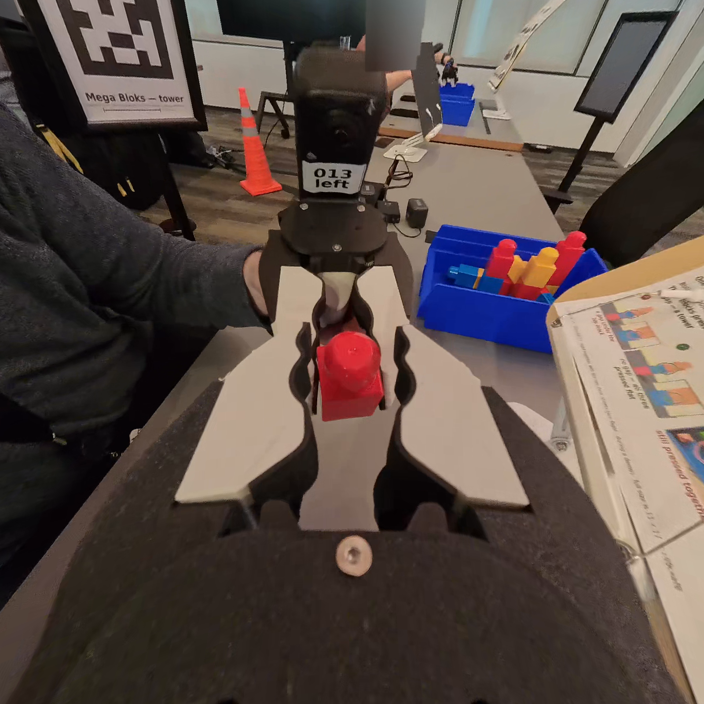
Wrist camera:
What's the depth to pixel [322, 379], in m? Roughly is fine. Approx. 0.15 metres
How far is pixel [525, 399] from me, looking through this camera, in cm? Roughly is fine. Approx. 44 centimetres
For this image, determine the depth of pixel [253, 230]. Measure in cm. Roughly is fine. Approx. 220 centimetres
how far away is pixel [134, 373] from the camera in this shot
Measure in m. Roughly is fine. Approx. 0.40 metres
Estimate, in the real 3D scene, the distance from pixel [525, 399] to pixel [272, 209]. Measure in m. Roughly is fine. Approx. 2.55 metres
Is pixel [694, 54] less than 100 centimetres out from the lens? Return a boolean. False
